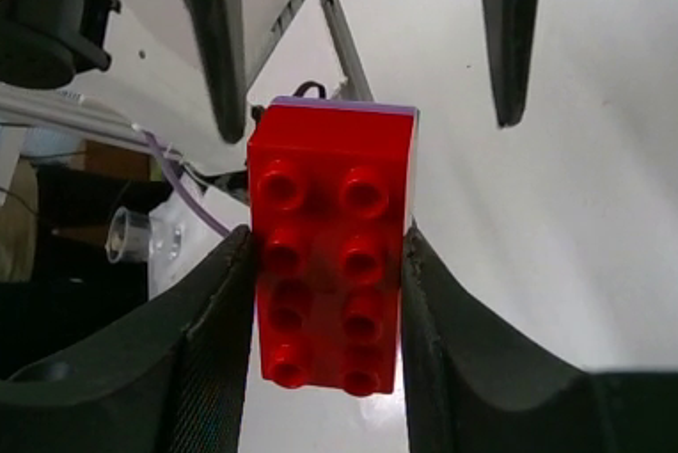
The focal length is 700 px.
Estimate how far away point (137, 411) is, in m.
0.068
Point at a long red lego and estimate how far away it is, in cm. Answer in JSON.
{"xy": [331, 164], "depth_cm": 13.5}
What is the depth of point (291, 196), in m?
0.139
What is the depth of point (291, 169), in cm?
13.5
